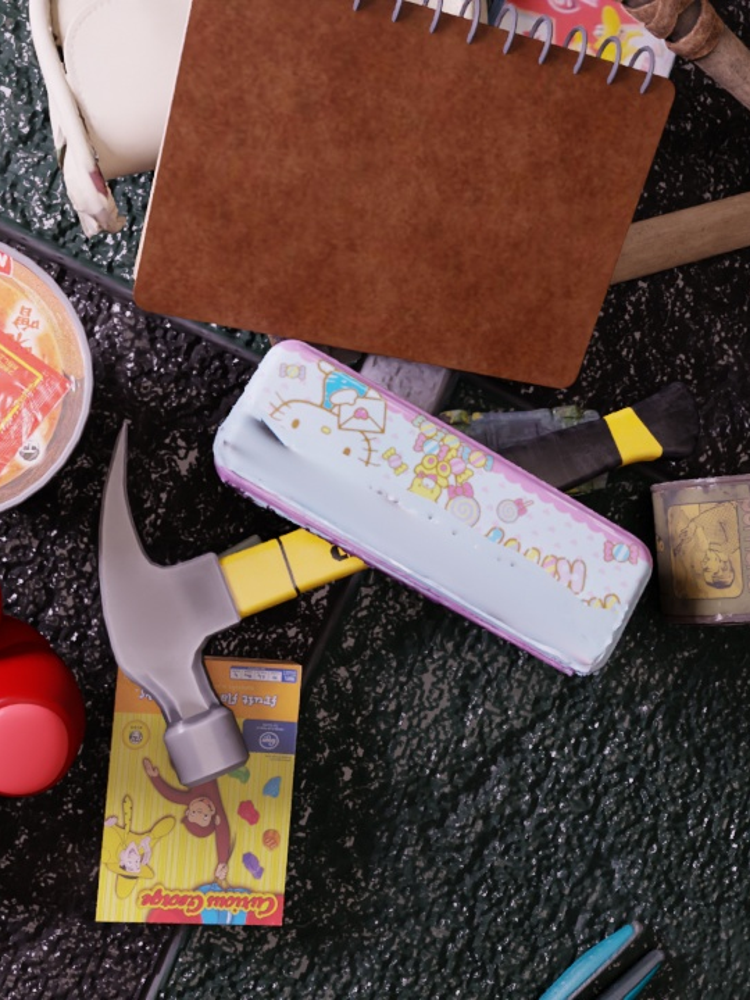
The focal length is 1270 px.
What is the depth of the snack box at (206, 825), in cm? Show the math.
Opposite edges: (208, 657), (208, 924)
Real span ≈ 13.3 cm
Span in the image = 924 - 657 = 267 px
Depth = focal length * real span / span in the image = 1270 * 13.3 / 267 = 63.3 cm
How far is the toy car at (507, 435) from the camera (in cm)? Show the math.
Opposite edges: (441, 420), (599, 414)
Real span ≈ 8.4 cm
Span in the image = sqrt((599 - 441)^2 + (420 - 414)^2) = 158 px
Depth = focal length * real span / span in the image = 1270 * 8.4 / 158 = 67.5 cm
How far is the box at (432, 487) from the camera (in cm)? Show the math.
Opposite edges: (239, 399), (628, 620)
Real span ≈ 21.2 cm
Span in the image = sqrt((628 - 239)^2 + (620 - 399)^2) = 447 px
Depth = focal length * real span / span in the image = 1270 * 21.2 / 447 = 60.2 cm
